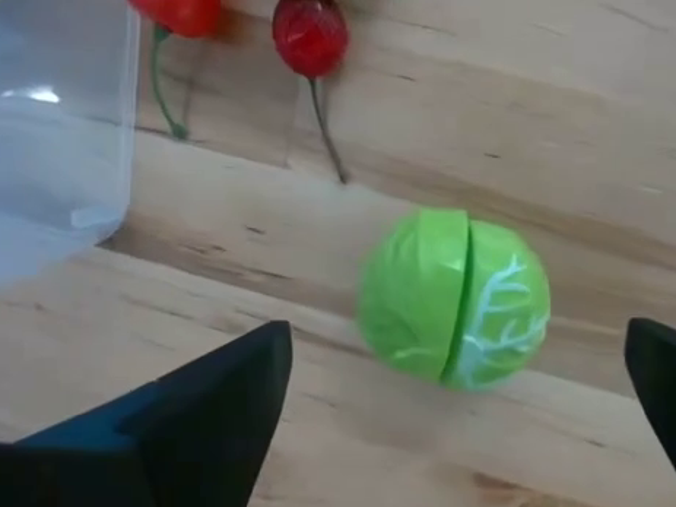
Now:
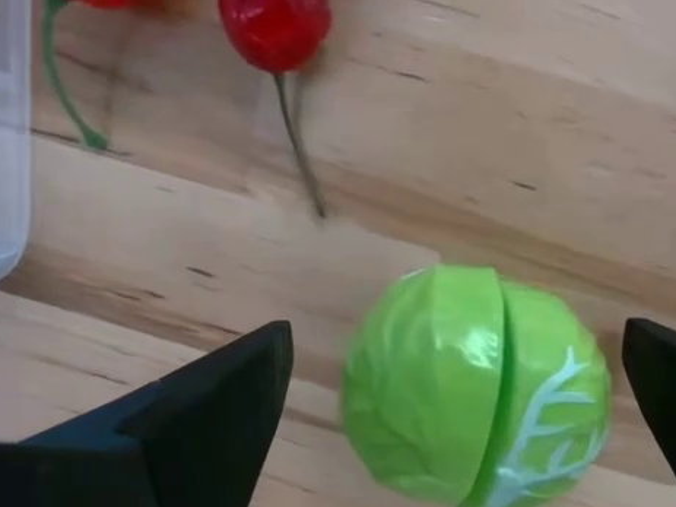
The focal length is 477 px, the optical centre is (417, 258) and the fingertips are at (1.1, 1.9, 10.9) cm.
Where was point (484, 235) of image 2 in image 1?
[463, 194]
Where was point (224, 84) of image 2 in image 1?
[273, 87]
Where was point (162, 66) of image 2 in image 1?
[229, 76]
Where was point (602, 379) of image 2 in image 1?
[536, 277]
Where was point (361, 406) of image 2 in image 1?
[370, 301]
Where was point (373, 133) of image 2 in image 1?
[380, 120]
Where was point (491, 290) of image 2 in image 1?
[460, 221]
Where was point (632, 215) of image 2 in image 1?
[573, 175]
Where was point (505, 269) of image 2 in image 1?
[480, 216]
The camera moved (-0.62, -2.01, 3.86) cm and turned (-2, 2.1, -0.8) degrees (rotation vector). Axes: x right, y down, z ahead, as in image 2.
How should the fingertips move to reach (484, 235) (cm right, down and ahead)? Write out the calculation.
Match in image 1: (463, 194)
Lens distortion: small
Corrected for the turn = (463, 194) rotated by (2, -2.1, 0.8) degrees = (447, 178)
Parallax in y = 178 - 235 = -57 px
Pixels from centre = 178 - 258 = -80 px
Depth = (focal length · move down - pixels from centre · move ahead) / parallax = (477 · (-2.01) - (-80) · 3.86) / (-57) = (-958.77 - (-308.8)) / (-57) = -649.97 / (-57) = 11.4 cm
Right of the camera = (x - centre x) · depth / focal length = (484 - 417) · 11.4 / 477 = 1.6 cm
Down from the camera = (y - centre y) · depth / focal length = (235 - 258) · 11.4 / 477 = -0.5 cm
Offset = (right, down, depth) - fingertips = (1.6, -0.5, 11.4) - (1.1, 1.9, 10.9) = (0.5, -2.4, 0.5) cm
Between the fingers? no
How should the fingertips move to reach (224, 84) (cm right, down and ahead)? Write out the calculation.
Match in image 1: (273, 87)
Lens distortion: small
Corrected for the turn = (273, 87) rotated by (2, -2.1, 0.8) degrees = (254, 64)
Parallax in x = 254 - 224 = 30 px
Pixels from centre = 254 - 417 = -163 px
Depth = (focal length · move right - pixels from centre · move ahead) / parallax = (477 · (-0.62) - (-163) · 3.86) / 30 = (-295.74 - (-629.18)) / 30 = 333.44 / 30 = 11.1 cm
Right of the camera = (x - centre x) · depth / focal length = (224 - 417) · 11.1 / 477 = -4.5 cm
Down from the camera = (y - centre y) · depth / focal length = (84 - 258) · 11.1 / 477 = -4.0 cm
Offset = (right, down, depth) - fingertips = (-4.5, -4.0, 11.1) - (1.1, 1.9, 10.9) = (-5.6, -5.9, 0.2) cm
Between the fingers? no
